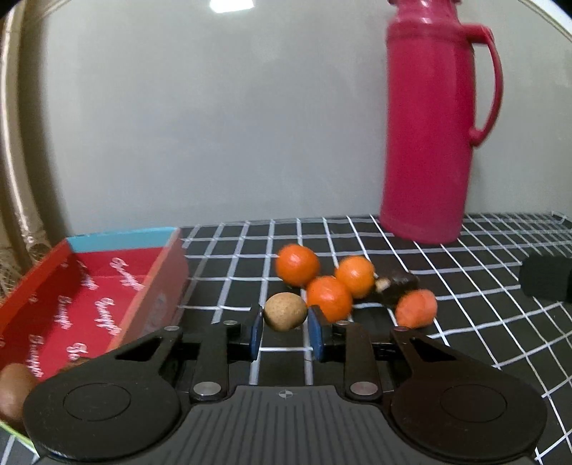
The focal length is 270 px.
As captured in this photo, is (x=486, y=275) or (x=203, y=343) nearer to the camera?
(x=203, y=343)

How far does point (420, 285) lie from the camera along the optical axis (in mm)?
255

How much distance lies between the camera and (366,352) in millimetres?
80

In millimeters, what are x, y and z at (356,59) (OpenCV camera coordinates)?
(112, -292, 329)

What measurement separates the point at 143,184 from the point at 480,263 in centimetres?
54.5

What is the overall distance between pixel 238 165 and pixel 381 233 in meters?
0.245

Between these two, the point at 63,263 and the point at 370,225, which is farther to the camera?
the point at 370,225

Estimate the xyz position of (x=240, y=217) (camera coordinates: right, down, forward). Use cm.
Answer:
(-7.7, -5.0, 45.2)

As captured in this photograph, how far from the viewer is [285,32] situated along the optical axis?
31.1 centimetres

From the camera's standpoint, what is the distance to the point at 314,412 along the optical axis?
0.053 metres

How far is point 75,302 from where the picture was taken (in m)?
0.237

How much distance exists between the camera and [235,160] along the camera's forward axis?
1.340 ft

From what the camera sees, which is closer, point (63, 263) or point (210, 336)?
point (210, 336)

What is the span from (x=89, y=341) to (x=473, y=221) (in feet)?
1.878

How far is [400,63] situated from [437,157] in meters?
0.130

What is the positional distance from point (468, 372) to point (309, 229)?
0.330 m

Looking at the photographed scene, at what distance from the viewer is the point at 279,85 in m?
0.354

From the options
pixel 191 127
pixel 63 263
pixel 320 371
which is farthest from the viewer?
pixel 191 127

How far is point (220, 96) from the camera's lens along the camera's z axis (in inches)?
14.17

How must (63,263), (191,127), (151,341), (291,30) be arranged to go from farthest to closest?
1. (191,127)
2. (291,30)
3. (63,263)
4. (151,341)

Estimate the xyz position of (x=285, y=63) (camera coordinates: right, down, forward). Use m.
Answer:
(0.000, -0.279, 0.337)

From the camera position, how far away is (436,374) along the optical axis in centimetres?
6.1
